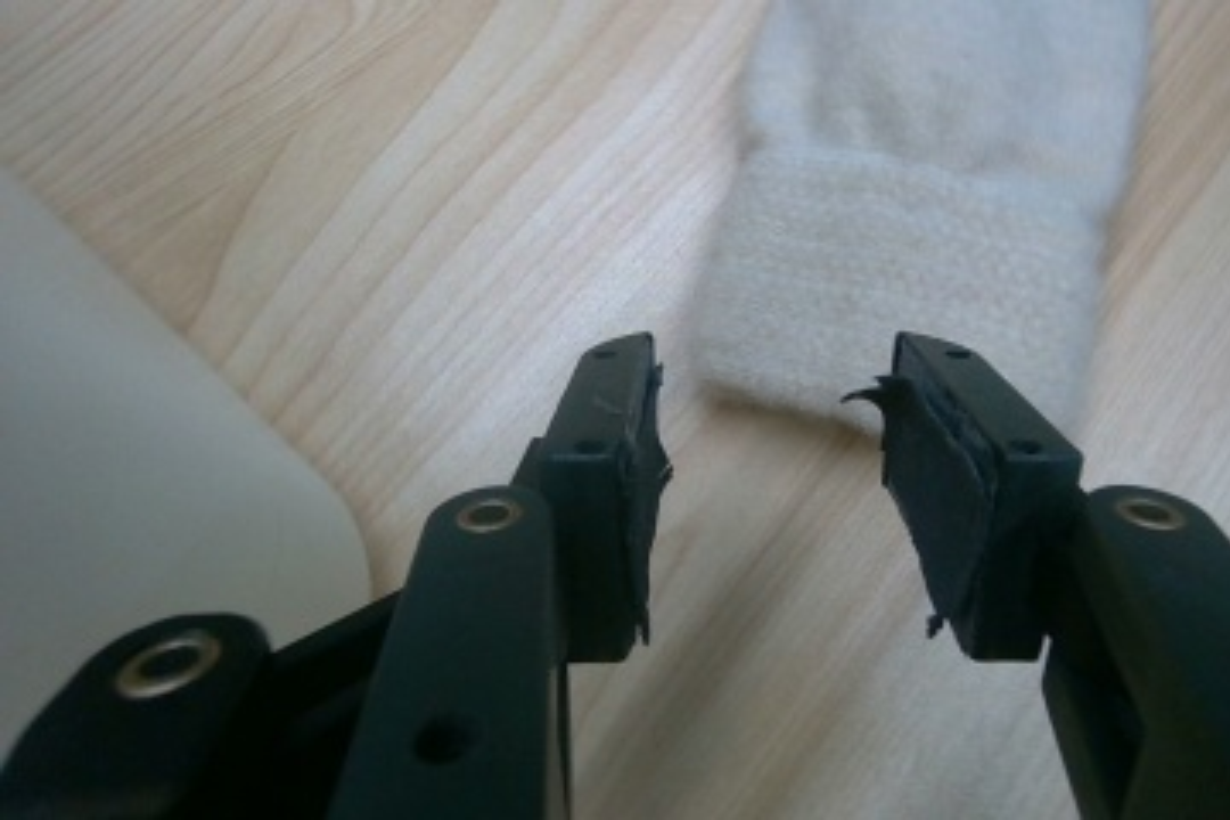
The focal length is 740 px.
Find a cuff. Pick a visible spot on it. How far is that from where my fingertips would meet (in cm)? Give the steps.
Where the fingertips would meet: at (757, 378), depth ~ 10.8 cm
Cuff: at (896, 298), depth ~ 14.6 cm
Forward = object depth - fingertip depth = 14.6 - 10.8 = 3.8 cm
Right of the fingertips ~ 2.9 cm
Down from the fingertips ~ -1.7 cm
Total distance = sqrt(forward**2 + right**2 + down**2) = sqrt(3.8**2 + 2.9**2 + (-1.7)**2) = 5.1 cm
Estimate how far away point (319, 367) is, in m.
0.15
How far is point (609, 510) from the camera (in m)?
0.08
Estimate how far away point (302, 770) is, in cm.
6.1
